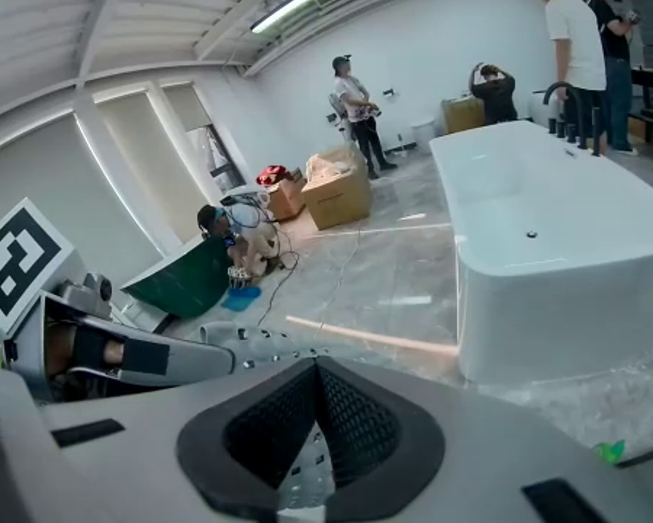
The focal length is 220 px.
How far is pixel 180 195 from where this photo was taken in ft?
7.973

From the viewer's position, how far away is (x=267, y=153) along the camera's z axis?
12.435 ft

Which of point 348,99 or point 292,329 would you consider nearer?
point 292,329

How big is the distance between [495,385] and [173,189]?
3368 millimetres

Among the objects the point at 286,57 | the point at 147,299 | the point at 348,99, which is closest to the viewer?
the point at 147,299

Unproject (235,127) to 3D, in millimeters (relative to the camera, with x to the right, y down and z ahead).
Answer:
(-1521, -2275, 3169)

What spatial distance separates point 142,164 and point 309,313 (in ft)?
8.570

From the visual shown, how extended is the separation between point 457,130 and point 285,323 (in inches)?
132.53

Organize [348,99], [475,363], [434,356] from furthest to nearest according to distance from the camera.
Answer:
[348,99] → [434,356] → [475,363]

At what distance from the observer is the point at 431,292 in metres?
1.131

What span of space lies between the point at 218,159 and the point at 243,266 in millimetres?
2355

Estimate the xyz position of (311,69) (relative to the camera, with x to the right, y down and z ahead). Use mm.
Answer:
(-236, -3454, 3152)

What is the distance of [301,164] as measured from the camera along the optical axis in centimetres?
442.5

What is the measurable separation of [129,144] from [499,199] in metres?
3.661

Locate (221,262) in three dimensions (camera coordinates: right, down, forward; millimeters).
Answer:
(-1040, 12, 2034)

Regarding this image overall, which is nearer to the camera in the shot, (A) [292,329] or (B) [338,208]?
(A) [292,329]

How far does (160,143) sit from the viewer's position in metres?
2.161

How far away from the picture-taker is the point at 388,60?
274.3 centimetres

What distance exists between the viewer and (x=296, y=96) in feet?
11.630

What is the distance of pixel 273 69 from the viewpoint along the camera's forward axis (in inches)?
129.23

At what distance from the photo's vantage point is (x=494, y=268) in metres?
0.413

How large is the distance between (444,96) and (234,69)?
374.8 cm

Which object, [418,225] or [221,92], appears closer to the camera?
[418,225]
